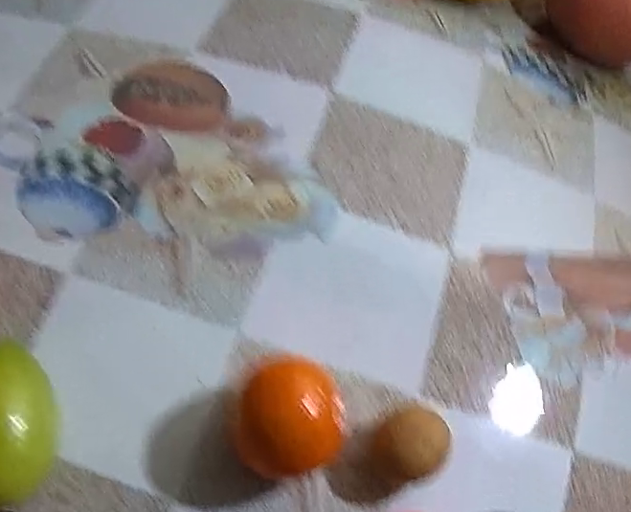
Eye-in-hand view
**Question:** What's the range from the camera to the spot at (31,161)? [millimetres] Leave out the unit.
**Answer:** 220

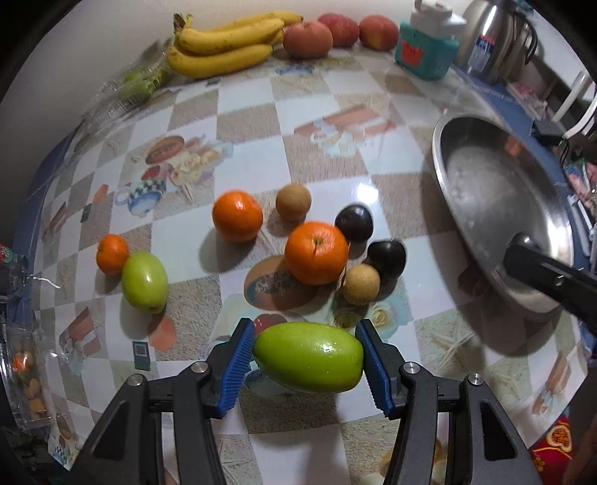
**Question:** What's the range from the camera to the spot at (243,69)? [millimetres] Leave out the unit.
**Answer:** 235

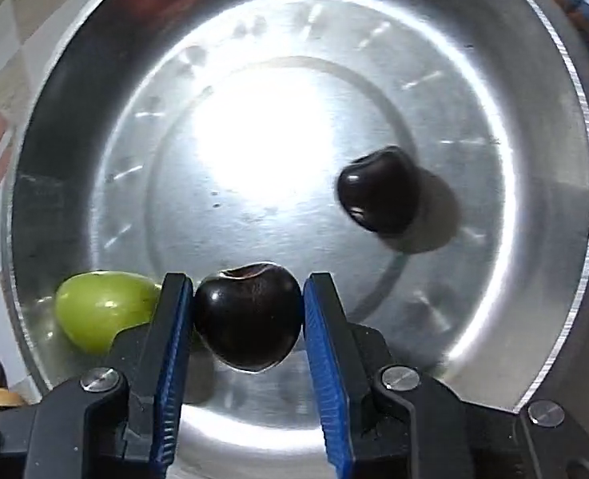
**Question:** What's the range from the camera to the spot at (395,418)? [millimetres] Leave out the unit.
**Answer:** 82

